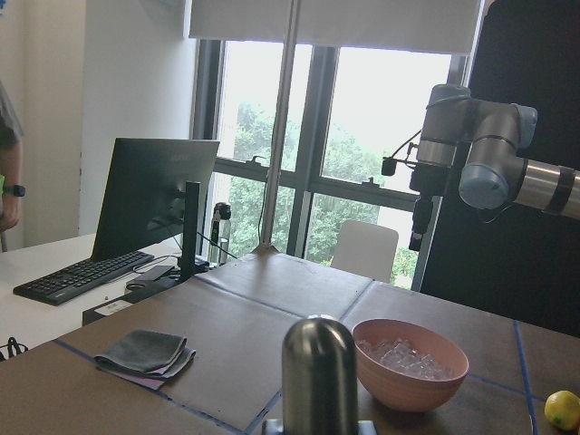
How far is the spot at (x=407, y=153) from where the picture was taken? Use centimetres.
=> 85.1 centimeters
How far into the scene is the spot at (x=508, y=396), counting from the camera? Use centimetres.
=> 78.5 centimeters
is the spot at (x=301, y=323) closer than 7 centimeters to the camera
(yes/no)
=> No
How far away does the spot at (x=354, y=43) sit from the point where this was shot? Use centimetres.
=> 237.1 centimeters
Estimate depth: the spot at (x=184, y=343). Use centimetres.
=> 76.4 centimeters
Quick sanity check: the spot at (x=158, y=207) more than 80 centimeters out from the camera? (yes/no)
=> Yes
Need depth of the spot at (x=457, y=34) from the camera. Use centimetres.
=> 216.6 centimeters
